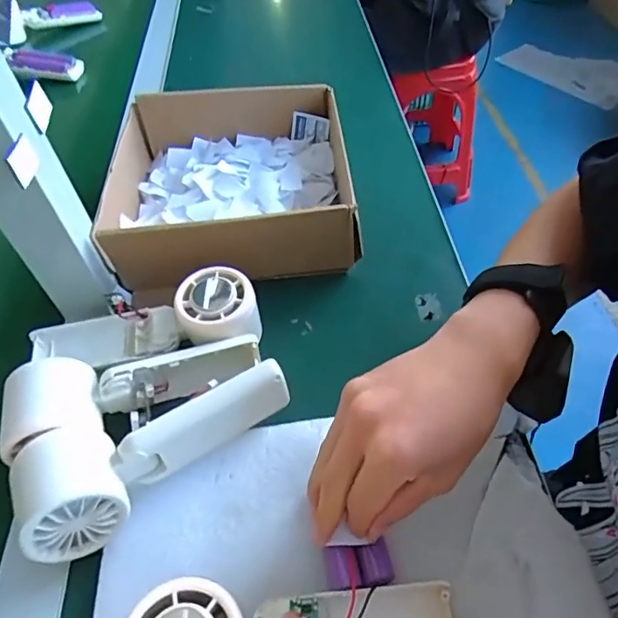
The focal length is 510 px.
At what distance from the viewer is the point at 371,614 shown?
27.0 centimetres

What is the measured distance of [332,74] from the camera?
2.853ft

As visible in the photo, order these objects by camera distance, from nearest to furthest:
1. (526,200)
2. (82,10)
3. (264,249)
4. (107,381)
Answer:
(107,381)
(264,249)
(82,10)
(526,200)

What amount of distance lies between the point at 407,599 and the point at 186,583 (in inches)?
4.56

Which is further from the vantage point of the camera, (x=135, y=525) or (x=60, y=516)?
(x=135, y=525)

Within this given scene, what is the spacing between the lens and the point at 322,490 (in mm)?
279

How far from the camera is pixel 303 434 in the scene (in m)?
0.35

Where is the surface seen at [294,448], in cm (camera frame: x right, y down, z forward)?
(-0.9, 9.2, 34.2)

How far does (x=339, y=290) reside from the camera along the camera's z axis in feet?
1.48

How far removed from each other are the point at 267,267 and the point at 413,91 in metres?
1.09

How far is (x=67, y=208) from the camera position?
0.37 meters

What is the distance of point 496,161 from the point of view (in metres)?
1.73

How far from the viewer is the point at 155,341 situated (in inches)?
15.18

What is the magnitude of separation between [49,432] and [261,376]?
12.8cm

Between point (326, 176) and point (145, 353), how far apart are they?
0.797 feet

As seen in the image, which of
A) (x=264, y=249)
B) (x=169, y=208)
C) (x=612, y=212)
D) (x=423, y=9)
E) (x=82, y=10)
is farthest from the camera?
(x=423, y=9)

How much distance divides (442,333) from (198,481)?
0.593 feet

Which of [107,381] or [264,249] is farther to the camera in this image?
[264,249]

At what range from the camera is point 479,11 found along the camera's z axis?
116.9cm

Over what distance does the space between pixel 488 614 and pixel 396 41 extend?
1.28 metres

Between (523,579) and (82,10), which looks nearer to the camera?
(523,579)

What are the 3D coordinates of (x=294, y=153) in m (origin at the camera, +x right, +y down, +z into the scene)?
(-0.014, -0.164, 0.533)

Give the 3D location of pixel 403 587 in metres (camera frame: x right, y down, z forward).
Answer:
(0.052, 0.151, 0.278)
